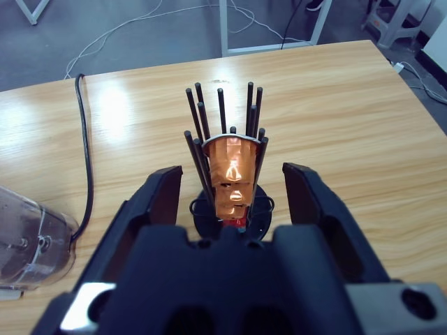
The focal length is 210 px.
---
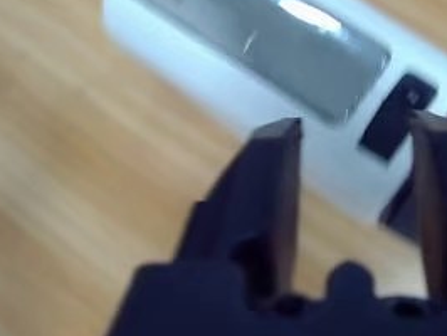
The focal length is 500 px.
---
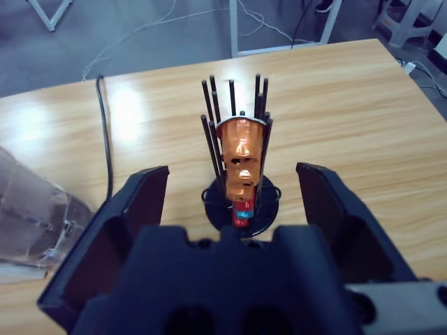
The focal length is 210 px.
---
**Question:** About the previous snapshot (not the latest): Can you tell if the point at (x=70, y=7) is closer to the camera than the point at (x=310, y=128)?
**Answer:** no

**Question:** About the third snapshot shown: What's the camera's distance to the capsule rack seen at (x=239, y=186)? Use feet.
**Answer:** 0.6

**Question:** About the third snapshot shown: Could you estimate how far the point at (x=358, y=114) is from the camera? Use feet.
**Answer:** 1.3

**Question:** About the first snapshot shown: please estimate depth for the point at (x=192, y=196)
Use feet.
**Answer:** 1.0

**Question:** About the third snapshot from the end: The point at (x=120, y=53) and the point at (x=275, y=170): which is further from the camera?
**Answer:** point at (x=120, y=53)

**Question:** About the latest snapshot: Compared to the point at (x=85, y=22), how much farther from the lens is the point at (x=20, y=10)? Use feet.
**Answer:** 1.2

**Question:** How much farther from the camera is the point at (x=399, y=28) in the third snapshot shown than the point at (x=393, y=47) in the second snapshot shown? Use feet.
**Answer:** 4.7

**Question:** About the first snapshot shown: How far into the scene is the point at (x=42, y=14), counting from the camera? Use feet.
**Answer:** 6.8

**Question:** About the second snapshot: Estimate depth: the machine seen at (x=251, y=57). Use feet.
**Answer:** 0.8

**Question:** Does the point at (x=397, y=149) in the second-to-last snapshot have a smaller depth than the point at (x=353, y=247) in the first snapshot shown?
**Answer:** no

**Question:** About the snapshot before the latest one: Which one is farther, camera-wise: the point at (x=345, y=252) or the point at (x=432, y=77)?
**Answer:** point at (x=345, y=252)

